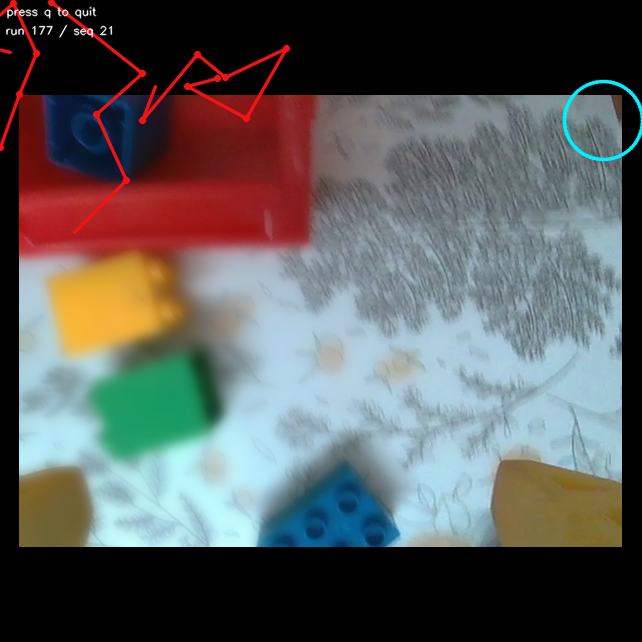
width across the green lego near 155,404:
31 millimeters
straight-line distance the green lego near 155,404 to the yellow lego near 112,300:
42 millimeters
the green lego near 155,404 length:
47 millimeters
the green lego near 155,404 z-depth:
181 millimeters
